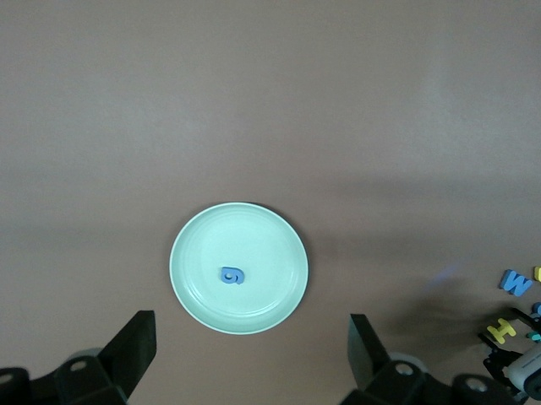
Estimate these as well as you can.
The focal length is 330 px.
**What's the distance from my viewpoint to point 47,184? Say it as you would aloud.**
forty-eight centimetres

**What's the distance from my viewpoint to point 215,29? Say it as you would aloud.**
forty-four centimetres

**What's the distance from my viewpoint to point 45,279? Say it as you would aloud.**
fifty centimetres

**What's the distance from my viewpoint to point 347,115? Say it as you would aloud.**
forty-six centimetres

